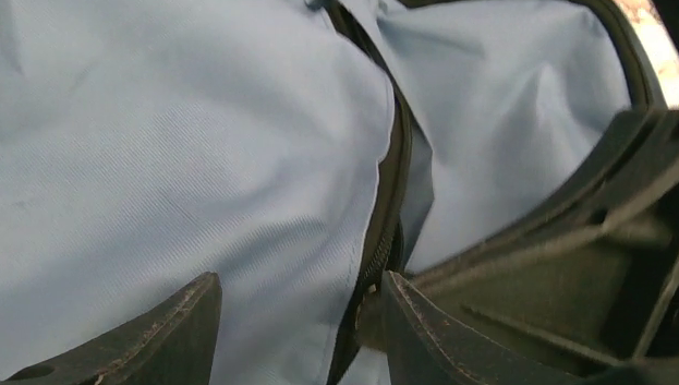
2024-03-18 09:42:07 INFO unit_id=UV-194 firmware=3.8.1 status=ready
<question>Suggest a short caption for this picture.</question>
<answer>Gripper fingers close to pale blue fabric</answer>
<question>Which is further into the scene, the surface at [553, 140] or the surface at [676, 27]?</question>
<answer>the surface at [553, 140]</answer>
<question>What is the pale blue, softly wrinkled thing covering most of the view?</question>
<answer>It is a piece of woven fabric, part of some cloth item.</answer>
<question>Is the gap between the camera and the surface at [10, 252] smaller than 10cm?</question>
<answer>no</answer>
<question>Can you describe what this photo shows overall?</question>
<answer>This is a close-up of light blue-grey fabric with a dark strip or seam running down between two sections of it. Two dark gripper fingers reach in from the bottom edge, and a blurry dark object fills much of the right side. A small bright patch of background shows in the top right corner.</answer>
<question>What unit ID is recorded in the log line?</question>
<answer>The unit ID recorded is UV-194.</answer>
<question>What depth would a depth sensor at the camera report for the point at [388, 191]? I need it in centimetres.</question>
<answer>~20.6cm</answer>
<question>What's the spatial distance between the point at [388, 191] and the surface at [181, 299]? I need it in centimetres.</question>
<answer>~11.3cm</answer>
